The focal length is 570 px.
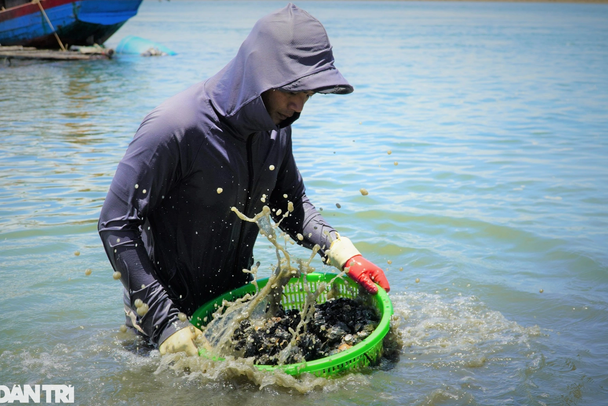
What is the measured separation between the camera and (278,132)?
2.89 metres

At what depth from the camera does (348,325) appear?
3.12m

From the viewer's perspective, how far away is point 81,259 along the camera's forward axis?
16.0 feet

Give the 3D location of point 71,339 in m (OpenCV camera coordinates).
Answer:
(-1.46, 0.86, 3.61)

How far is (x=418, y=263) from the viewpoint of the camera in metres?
4.98

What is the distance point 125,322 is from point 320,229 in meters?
1.29

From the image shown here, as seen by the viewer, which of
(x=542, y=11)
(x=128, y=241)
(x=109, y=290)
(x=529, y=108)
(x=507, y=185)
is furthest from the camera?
(x=542, y=11)

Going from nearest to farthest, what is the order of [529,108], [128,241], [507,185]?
[128,241] < [507,185] < [529,108]

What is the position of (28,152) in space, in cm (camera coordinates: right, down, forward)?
(-384, -70, 797)

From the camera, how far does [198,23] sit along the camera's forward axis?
3672 centimetres

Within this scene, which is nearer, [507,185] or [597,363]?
[597,363]

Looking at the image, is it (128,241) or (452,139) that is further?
(452,139)

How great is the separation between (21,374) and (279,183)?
1762mm

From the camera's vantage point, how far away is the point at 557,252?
5141mm

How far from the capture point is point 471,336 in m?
3.74

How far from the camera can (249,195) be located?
2.84m

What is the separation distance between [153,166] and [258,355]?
3.68 ft

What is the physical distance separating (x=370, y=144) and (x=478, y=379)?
6.15m

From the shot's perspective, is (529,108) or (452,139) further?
(529,108)

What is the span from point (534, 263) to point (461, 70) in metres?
13.8

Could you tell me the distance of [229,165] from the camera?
2662mm

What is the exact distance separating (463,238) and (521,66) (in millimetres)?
14638

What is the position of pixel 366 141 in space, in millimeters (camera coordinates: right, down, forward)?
(1011, -989, 9234)
